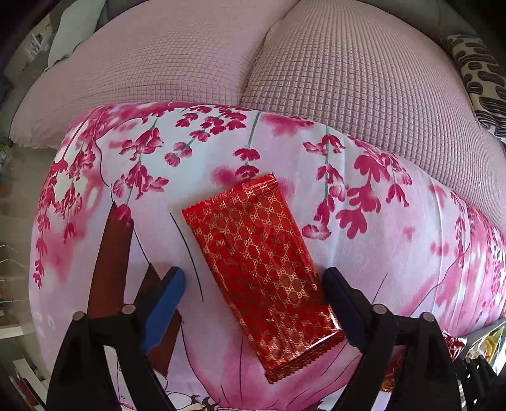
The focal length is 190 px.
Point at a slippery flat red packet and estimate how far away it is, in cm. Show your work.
Position in the image: (262, 269)
Edges: (224, 298), (310, 256)
Apparent size = √((310 - 224)² + (298 - 256)²) = 96 px
True size ≈ 5.4 cm
Distance = focal length × true size / apparent size = 190 × 5.4 / 96 = 10.7 cm
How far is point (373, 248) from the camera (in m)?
0.113
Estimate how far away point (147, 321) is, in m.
0.061
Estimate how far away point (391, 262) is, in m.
0.111
